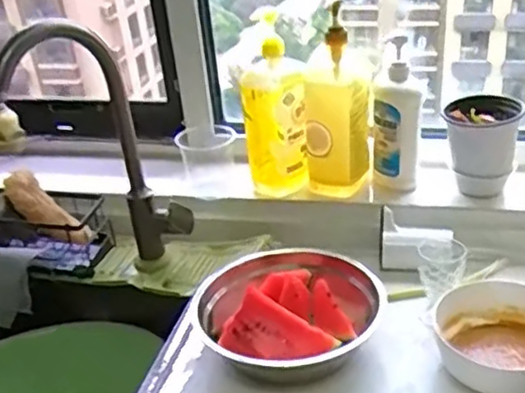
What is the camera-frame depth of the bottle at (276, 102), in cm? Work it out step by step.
Opposite edges: (269, 7), (275, 197)
Actual size parallel to the image plane ≈ 30.5 cm
Apparent size = sqrt((275 - 269)^2 + (197 - 7)^2) = 190 px
Focal length ≈ 660 px
Depth = focal length * actual size / apparent size = 660 * 30.5 / 190 = 105.9 cm
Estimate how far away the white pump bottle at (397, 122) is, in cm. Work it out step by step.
Opposite edges: (399, 32), (396, 191)
Actual size parallel to the image plane ≈ 25.5 cm
Apparent size = sqrt((399 - 396)^2 + (191 - 32)^2) = 159 px
Depth = focal length * actual size / apparent size = 660 * 25.5 / 159 = 105.8 cm
